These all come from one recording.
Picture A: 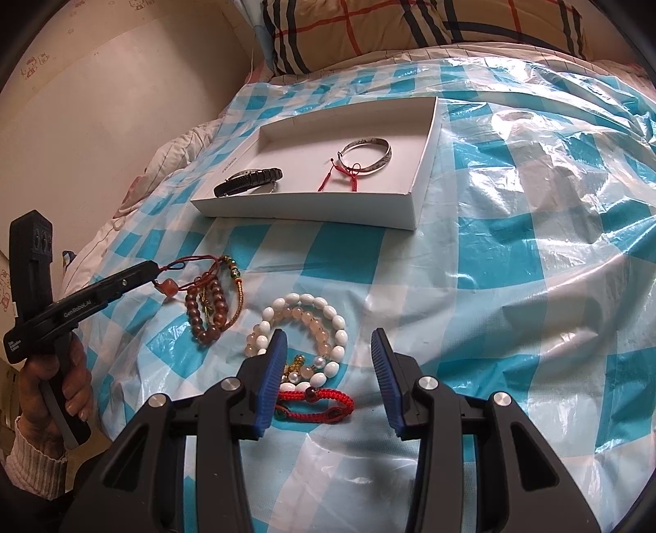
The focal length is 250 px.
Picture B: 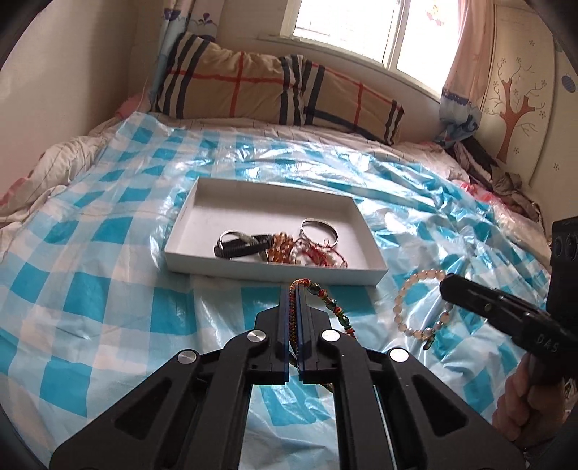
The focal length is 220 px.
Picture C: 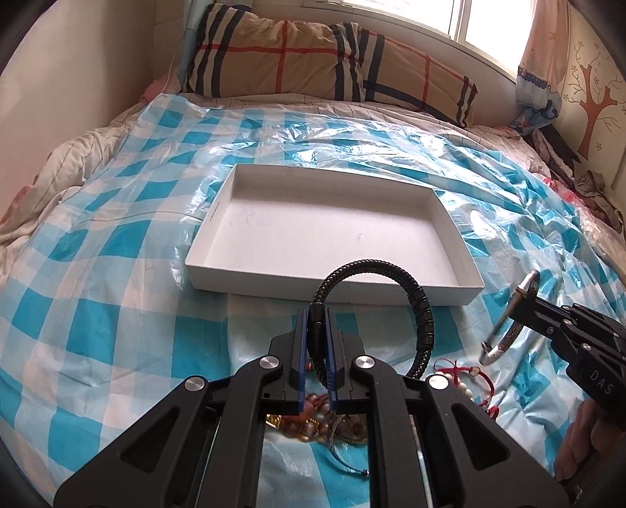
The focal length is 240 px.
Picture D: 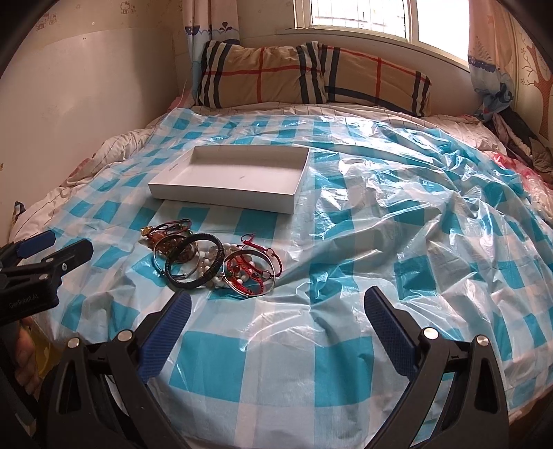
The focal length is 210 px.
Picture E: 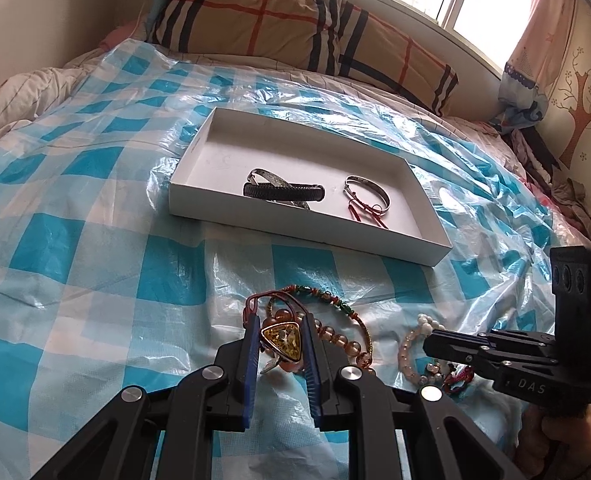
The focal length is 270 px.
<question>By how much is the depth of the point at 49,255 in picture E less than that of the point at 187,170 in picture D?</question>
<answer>320 millimeters</answer>
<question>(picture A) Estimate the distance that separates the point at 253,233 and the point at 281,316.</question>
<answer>around 110 millimeters</answer>
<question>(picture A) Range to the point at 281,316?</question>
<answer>around 173 millimeters</answer>
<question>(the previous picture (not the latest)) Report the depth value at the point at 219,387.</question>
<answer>around 125 millimeters</answer>
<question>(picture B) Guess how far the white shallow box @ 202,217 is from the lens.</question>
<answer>around 335 millimeters</answer>
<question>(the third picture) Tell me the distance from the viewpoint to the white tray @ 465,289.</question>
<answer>around 201 millimeters</answer>
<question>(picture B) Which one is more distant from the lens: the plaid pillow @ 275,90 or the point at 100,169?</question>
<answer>the plaid pillow @ 275,90</answer>
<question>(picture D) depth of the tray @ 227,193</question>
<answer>around 320 millimeters</answer>
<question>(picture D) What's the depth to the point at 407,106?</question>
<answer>around 762 millimeters</answer>
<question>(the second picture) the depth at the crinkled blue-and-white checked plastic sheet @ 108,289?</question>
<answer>around 186 millimeters</answer>
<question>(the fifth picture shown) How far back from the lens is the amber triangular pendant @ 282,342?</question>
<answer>around 123 millimeters</answer>
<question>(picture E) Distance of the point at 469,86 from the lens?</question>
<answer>around 964 millimeters</answer>
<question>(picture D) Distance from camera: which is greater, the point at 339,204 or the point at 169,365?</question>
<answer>the point at 339,204</answer>
